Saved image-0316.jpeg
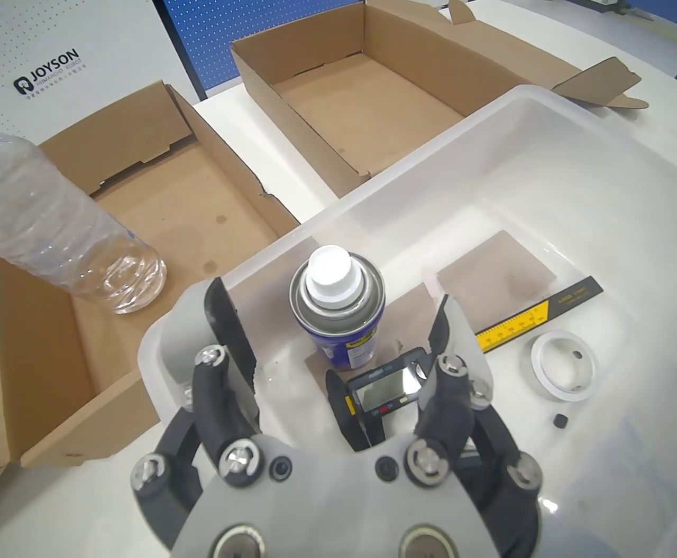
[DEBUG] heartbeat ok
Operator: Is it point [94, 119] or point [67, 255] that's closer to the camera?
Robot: point [67, 255]
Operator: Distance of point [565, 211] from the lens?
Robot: about 0.199 m
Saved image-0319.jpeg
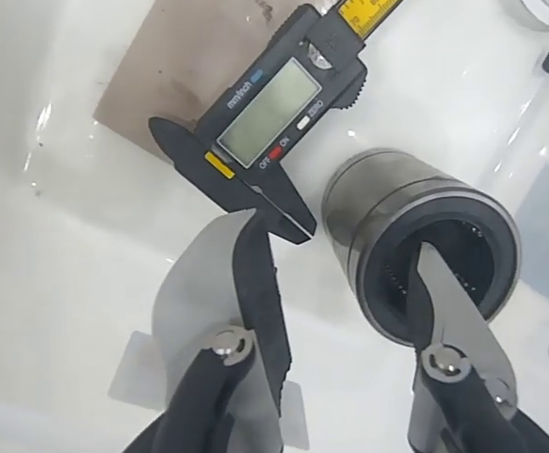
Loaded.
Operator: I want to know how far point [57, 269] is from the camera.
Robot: about 0.194 m
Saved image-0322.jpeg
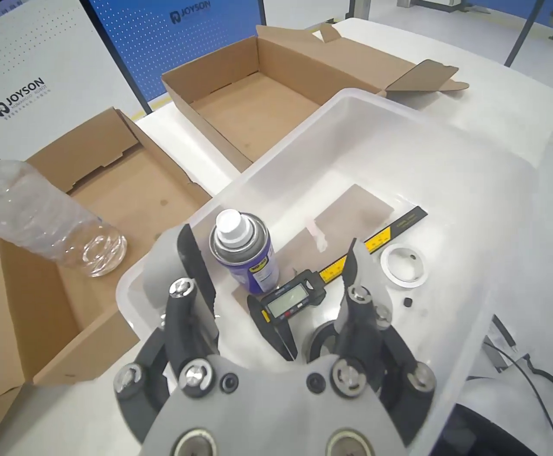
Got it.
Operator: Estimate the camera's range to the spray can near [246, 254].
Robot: about 0.146 m
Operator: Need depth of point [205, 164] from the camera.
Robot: about 0.330 m
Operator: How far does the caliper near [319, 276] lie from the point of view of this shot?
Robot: about 0.200 m
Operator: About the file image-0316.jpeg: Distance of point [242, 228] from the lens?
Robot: about 0.256 m
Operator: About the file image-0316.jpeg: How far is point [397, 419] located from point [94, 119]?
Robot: about 0.426 m
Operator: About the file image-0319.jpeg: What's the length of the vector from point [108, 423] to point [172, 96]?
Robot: about 0.157 m
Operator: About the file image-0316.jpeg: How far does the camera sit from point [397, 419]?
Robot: about 0.172 m
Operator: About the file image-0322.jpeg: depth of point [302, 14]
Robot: about 2.199 m
